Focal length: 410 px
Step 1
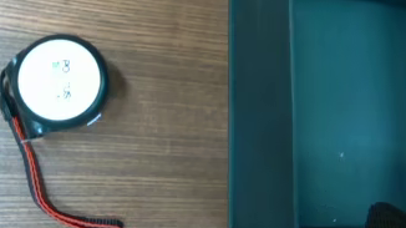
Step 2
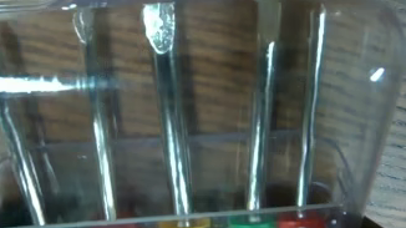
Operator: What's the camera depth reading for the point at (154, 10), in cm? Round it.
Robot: Around 7 centimetres.
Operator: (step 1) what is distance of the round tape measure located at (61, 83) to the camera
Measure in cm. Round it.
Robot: Around 22 centimetres.
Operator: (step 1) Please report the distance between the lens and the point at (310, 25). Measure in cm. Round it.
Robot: Around 31 centimetres.
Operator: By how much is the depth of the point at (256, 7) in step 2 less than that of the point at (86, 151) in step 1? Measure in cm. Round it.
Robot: 18 centimetres.
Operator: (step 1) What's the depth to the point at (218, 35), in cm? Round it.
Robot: Around 29 centimetres.
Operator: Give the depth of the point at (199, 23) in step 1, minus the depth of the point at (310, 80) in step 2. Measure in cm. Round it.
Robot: 20 centimetres.
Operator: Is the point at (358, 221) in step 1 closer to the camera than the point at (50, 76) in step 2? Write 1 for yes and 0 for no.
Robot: 0
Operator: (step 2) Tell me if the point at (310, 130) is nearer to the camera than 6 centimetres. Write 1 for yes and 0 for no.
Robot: 0
